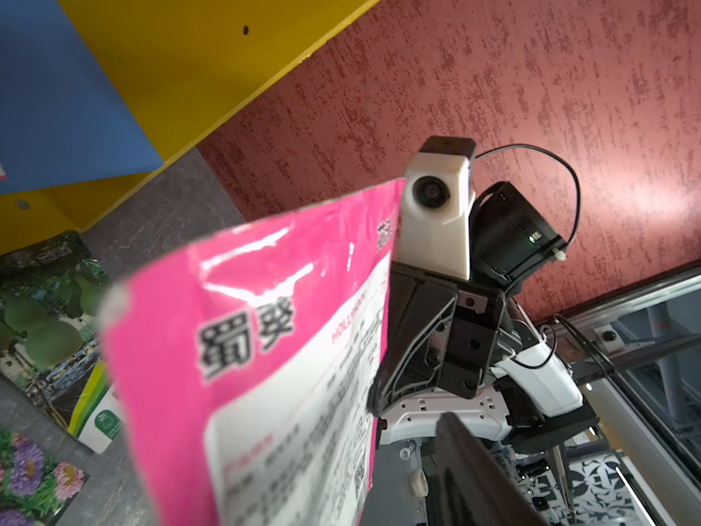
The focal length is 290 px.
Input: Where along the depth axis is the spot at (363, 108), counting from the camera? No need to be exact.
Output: Approximately 57 centimetres.
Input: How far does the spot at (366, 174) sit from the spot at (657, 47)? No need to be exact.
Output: Approximately 52 centimetres.
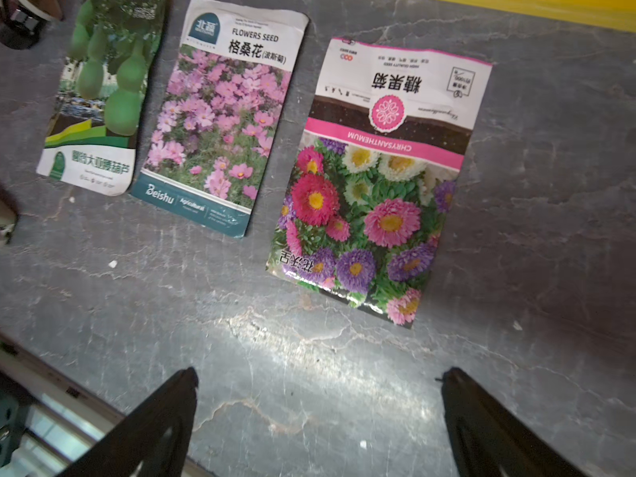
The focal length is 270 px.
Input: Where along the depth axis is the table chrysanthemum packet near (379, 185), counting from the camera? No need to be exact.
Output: Approximately 19 centimetres.
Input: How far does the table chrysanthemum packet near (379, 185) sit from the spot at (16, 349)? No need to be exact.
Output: Approximately 39 centimetres.
